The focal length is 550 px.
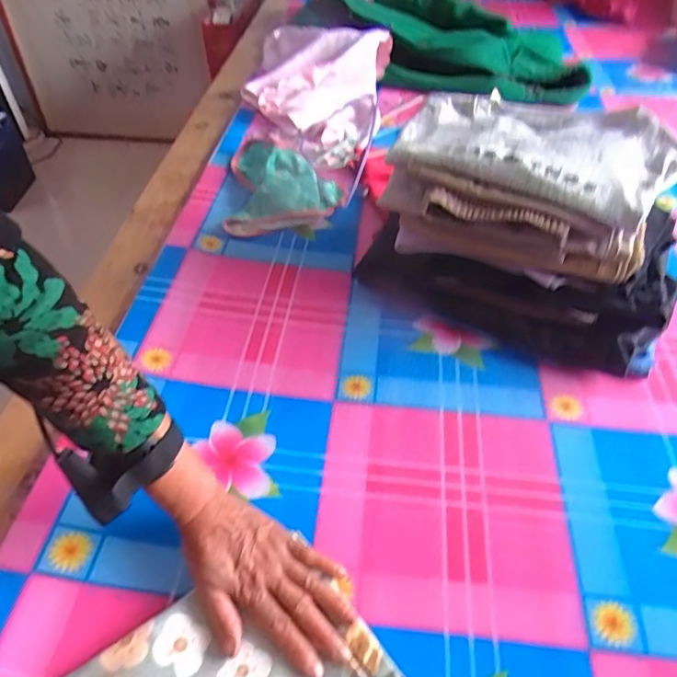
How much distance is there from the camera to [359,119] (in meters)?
1.213

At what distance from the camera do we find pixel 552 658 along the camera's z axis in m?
0.473

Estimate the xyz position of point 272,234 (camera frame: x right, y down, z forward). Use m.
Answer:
(-0.104, -0.164, 0.871)

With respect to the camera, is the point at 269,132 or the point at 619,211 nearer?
the point at 619,211

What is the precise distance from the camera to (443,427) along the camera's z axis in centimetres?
63.1

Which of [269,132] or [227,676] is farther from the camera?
[269,132]

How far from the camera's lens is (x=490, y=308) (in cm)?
70.3

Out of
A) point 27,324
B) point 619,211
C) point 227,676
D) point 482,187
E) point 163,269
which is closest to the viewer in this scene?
point 27,324

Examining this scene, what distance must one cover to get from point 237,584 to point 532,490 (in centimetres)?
31.0

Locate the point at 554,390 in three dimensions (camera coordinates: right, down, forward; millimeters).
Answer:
(257, 62, 660)

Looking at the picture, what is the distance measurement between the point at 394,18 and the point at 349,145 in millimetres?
679

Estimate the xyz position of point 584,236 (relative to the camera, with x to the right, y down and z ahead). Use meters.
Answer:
(0.260, -0.107, 0.583)

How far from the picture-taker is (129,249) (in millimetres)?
846

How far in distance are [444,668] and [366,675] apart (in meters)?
0.070

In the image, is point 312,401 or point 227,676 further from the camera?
point 312,401

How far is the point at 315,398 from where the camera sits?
654 millimetres

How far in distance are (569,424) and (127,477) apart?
0.476 meters

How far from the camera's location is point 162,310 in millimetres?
738

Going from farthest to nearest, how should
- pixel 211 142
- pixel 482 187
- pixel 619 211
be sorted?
pixel 211 142 → pixel 482 187 → pixel 619 211

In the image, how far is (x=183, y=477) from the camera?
0.485 metres

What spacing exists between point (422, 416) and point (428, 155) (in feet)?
1.020

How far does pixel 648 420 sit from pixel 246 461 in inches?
18.17

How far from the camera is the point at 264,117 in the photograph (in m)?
1.140
